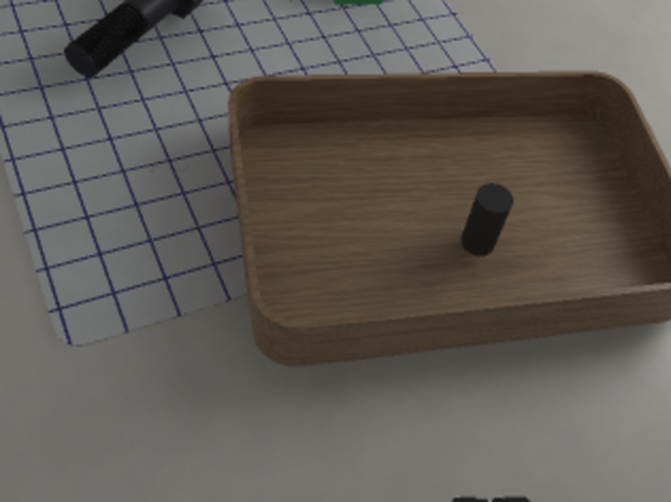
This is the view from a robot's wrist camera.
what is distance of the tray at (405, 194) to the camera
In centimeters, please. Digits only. 41.1
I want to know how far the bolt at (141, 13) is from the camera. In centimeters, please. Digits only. 44.5
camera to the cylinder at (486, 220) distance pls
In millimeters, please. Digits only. 367
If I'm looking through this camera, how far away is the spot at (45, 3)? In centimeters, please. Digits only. 47.6
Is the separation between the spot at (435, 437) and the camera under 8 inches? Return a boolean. false
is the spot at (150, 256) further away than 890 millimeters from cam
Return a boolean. false
